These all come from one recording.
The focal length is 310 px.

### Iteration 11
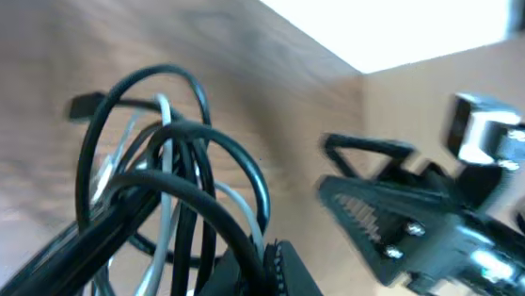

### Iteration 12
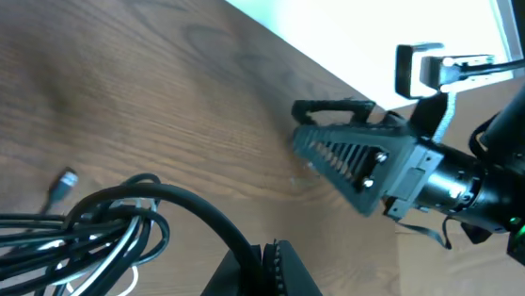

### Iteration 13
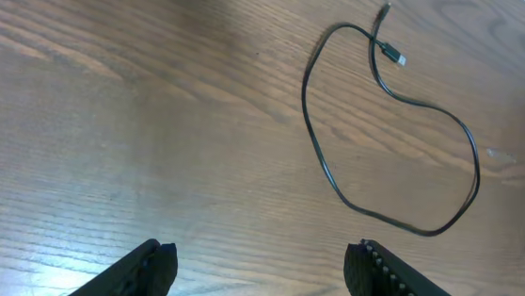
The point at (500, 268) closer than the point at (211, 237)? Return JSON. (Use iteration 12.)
{"estimate": false}
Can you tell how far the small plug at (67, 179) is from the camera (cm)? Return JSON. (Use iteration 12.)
{"estimate_cm": 32.8}
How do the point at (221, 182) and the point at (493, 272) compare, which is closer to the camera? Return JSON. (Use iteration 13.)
{"estimate": "point at (221, 182)"}
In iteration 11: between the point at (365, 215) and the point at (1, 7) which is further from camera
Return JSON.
{"estimate": "point at (1, 7)"}
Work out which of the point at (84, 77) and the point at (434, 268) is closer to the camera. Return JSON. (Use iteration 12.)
{"estimate": "point at (84, 77)"}
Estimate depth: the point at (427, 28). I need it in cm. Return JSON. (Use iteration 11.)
{"estimate_cm": 71.3}
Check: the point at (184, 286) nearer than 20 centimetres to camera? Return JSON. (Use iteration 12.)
{"estimate": false}
